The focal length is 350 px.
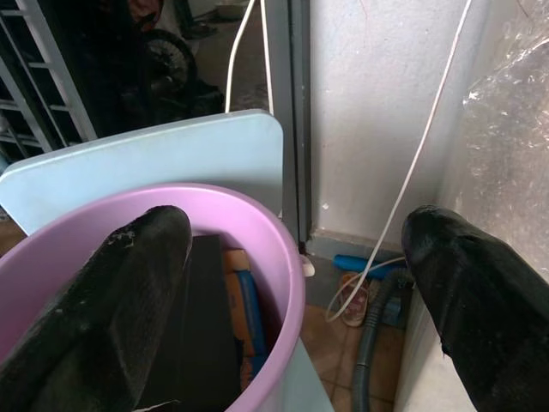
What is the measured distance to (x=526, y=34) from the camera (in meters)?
0.204

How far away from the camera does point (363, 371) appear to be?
2.754 ft

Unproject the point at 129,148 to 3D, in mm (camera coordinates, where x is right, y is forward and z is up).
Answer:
(-184, 439, 74)

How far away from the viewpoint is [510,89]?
208 mm

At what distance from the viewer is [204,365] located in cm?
33.5

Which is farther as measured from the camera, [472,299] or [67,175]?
[67,175]

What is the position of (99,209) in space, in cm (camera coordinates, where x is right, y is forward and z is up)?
(-21.4, 42.3, -0.2)

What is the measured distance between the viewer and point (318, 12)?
72.4 cm

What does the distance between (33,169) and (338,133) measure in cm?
65.7

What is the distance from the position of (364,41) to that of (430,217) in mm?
742

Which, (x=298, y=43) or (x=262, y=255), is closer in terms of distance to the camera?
(x=262, y=255)

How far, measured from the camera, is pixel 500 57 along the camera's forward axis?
0.713 ft

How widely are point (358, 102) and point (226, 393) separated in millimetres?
688

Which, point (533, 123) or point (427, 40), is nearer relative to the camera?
point (533, 123)

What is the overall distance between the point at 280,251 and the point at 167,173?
7.82 inches

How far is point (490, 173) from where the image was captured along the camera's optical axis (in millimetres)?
257

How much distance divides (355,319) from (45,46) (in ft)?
3.709

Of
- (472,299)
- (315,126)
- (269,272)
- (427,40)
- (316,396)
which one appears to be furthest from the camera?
(315,126)

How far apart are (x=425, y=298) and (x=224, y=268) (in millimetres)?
347

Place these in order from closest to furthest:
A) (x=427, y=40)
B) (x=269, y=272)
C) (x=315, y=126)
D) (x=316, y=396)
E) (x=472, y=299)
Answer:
1. (x=472, y=299)
2. (x=269, y=272)
3. (x=316, y=396)
4. (x=427, y=40)
5. (x=315, y=126)

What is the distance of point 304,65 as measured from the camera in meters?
0.764

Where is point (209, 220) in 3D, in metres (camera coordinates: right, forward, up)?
(-0.083, 0.443, -0.016)

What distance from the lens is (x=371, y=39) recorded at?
721mm
